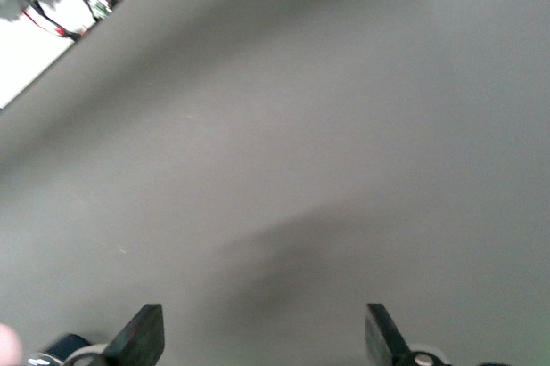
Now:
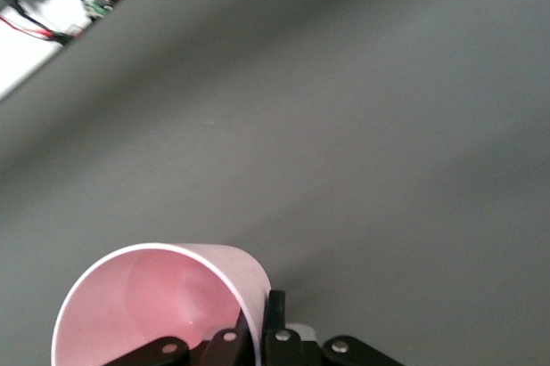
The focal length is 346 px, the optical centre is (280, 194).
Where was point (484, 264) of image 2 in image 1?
[423, 262]
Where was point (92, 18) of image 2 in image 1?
[95, 18]
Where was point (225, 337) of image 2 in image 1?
on the gripper
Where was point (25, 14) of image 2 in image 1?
[44, 14]
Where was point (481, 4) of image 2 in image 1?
[434, 20]
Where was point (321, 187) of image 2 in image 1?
[283, 180]
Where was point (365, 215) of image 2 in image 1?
[319, 207]
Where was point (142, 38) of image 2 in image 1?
[135, 39]
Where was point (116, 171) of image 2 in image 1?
[119, 151]
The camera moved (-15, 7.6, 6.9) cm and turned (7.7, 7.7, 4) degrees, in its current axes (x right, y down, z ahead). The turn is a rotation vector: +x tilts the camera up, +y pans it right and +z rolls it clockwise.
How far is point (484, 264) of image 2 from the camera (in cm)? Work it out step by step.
Same point in image 1: (423, 262)
Lens distortion: small
Corrected for the turn = (423, 262) rotated by (-7.7, -7.7, -4) degrees = (381, 299)
Parallax in x = 381 - 484 = -103 px
Pixels from centre = 381 - 280 = 101 px
Depth = (focal length × move right - pixels from centre × move ahead) / parallax = (346 × (-15) - 101 × 6.9) / (-103) = (-5190 - 696.9) / (-103) = -5886.9 / (-103) = 57.2 cm
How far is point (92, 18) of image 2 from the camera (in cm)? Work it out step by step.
Same point in image 1: (95, 18)
Lens distortion: small
Corrected for the turn = (95, 18) rotated by (-7.7, -7.7, -4) degrees = (32, 76)
Parallax in x = 32 - 92 = -60 px
Pixels from centre = 32 - 280 = -248 px
Depth = (focal length × move right - pixels from centre × move ahead) / parallax = (346 × (-15) - (-248) × 6.9) / (-60) = (-5190 - (-1711.2)) / (-60) = -3478.8 / (-60) = 58.0 cm
